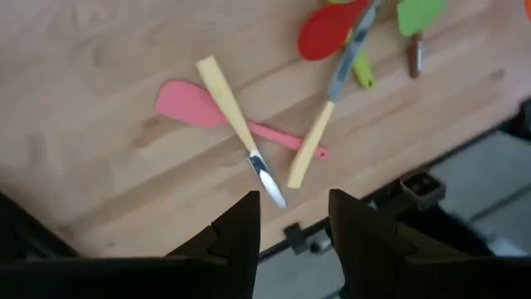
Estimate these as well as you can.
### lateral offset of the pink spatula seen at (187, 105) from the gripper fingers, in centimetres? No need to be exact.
9 centimetres to the left, roughly.

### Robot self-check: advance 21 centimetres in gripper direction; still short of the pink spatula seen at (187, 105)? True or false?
false

